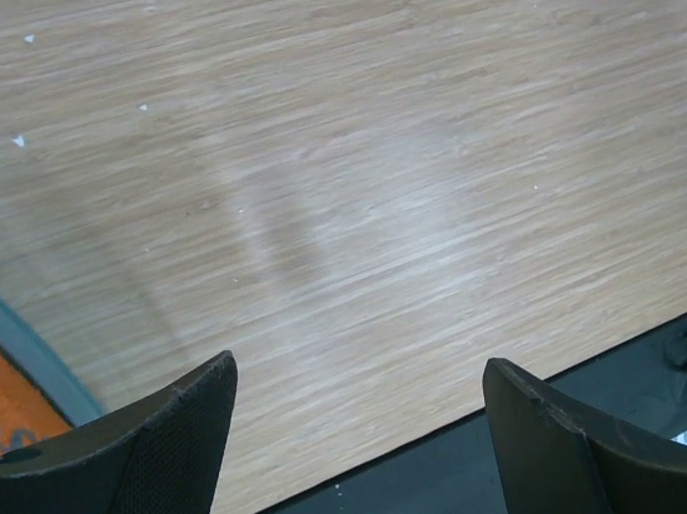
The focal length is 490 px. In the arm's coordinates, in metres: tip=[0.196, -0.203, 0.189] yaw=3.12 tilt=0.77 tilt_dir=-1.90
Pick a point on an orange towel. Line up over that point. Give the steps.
Orange towel: at (14, 418)
Where the gripper would land: (287, 291)
Error right in the picture ≈ -0.144 m
Error up in the picture ≈ -0.055 m
Picture right, in the arm's axes = (cos(yaw), sin(yaw)) = (cos(3.12), sin(3.12)) = (-1.000, 0.022)
Picture up, in the arm's axes = (-sin(yaw), cos(yaw)) = (-0.022, -1.000)
Move = error right * picture right + error up * picture up = -0.144 * (-1.000, 0.022) + (-0.055) * (-0.022, -1.000) = (0.145, 0.052) m
Goal = tip + move = (0.196, -0.203) + (0.145, 0.052) = (0.341, -0.151) m
Length of the move = sqrt(0.145^2 + 0.052^2) = 0.154 m
Lined up before the move (within 0.02 m)? 0.154 >= 0.02, so no
